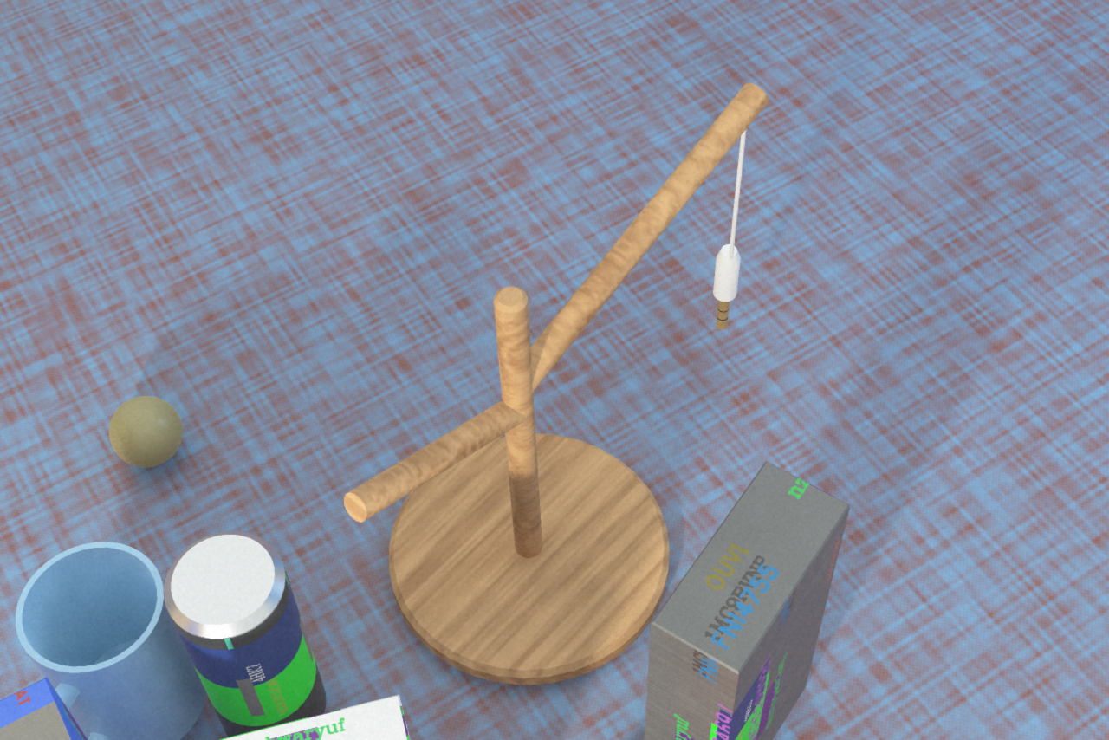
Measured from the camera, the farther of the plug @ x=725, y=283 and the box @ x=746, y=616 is the plug.
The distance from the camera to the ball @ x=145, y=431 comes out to 83.7 centimetres.
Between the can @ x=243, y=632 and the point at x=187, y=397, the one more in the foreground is the can @ x=243, y=632.
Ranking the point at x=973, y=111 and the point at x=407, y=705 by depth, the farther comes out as the point at x=973, y=111.
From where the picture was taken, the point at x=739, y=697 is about 61.7 centimetres away.
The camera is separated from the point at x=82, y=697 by 70.5 centimetres.
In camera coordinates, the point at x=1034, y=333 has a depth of 90.8 centimetres.
